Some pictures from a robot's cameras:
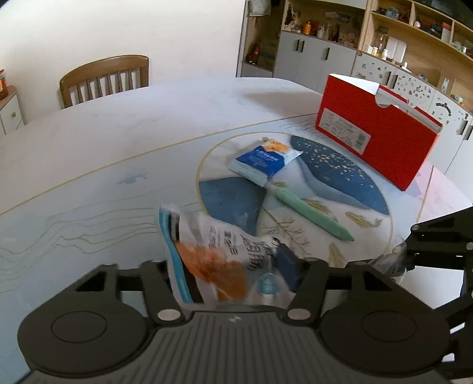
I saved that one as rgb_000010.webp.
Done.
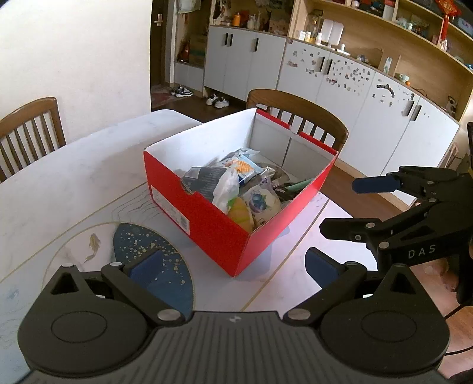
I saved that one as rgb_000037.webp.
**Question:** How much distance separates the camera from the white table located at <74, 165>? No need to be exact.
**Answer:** 41 cm

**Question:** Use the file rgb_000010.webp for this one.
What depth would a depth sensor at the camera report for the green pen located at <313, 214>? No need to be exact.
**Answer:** 21 cm

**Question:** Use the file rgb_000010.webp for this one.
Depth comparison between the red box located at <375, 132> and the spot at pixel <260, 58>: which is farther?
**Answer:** the spot at pixel <260, 58>

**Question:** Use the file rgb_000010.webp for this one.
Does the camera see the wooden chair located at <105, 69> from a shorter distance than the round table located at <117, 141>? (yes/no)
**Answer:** no

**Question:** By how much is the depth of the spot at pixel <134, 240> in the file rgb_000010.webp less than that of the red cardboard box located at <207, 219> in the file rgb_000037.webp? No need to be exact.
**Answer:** 10 cm

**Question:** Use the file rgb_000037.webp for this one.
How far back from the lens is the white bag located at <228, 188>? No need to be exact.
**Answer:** 31 cm

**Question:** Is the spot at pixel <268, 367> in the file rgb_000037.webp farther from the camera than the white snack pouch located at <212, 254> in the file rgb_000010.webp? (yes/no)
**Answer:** no

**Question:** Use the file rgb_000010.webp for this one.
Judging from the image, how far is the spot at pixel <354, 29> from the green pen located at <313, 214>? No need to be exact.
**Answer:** 256 cm

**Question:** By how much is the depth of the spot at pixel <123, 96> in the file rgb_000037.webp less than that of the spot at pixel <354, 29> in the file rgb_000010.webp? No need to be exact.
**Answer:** 50 cm

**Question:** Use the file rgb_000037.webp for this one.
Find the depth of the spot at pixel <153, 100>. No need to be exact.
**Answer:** 245 cm

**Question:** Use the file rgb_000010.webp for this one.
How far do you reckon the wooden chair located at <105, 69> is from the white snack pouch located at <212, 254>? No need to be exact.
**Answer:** 104 cm

